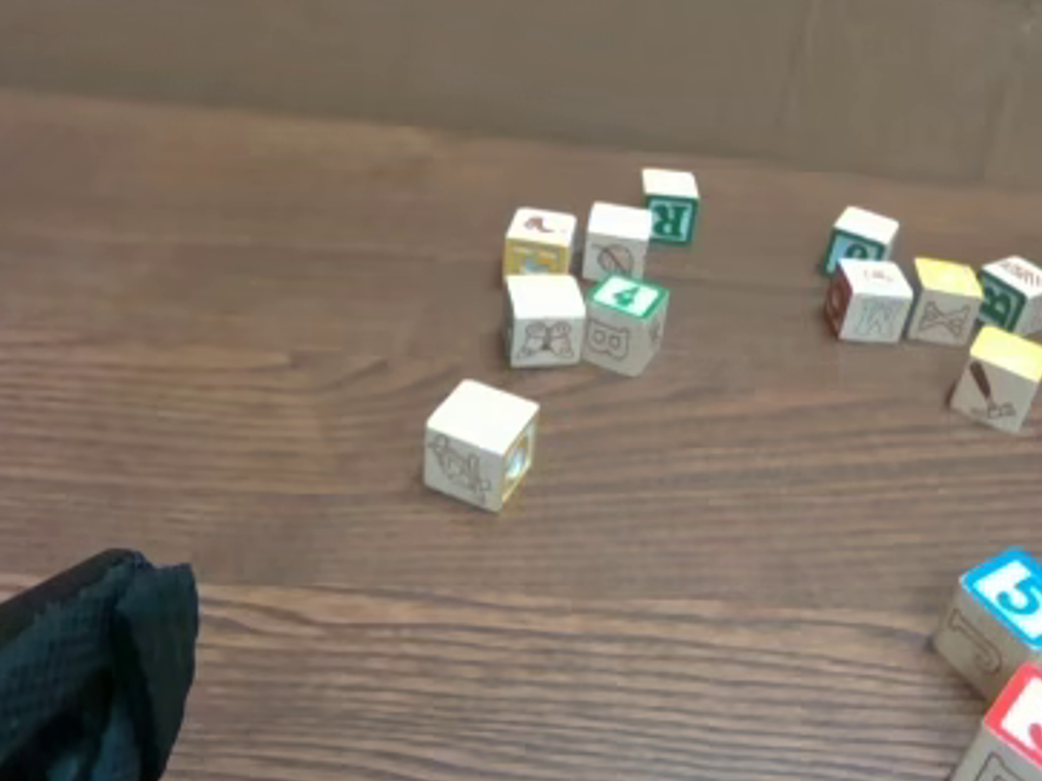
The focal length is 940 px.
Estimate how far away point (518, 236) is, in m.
0.440
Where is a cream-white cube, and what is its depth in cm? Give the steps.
Position in the image: (480, 429)
Opposite edges: (460, 497), (498, 392)
Size in the image = sqrt((498 - 460)**2 + (497 - 392)**2) = 112 px
Physical size ~ 3.9 cm
Distance from the camera = focal length * physical size / size in the image = 940 * 3.9 / 112 = 32.7 cm
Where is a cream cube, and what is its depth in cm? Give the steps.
Position in the image: (1008, 363)
Opposite edges: (984, 420), (1017, 337)
Size in the image = sqrt((1017 - 984)**2 + (420 - 337)**2) = 89 px
Physical size ~ 3.9 cm
Distance from the camera = focal length * physical size / size in the image = 940 * 3.9 / 89 = 41.2 cm
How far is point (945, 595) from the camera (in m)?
0.322
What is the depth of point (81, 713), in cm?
8.0
